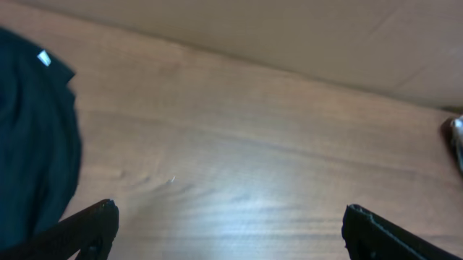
TCP to the small white label at x=42, y=56 along tool axis: 31.1 cm
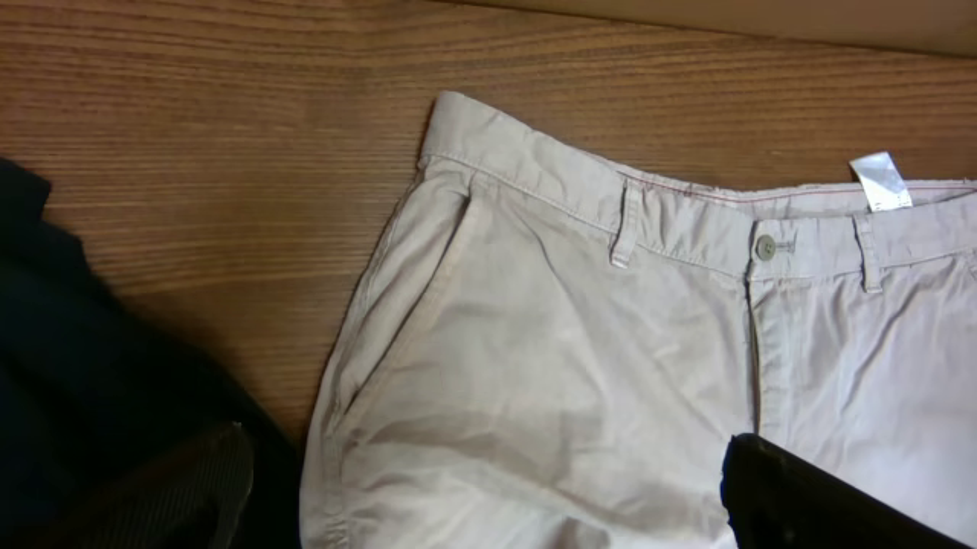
TCP to the button at x=765, y=243 along tool axis: 24.4 cm
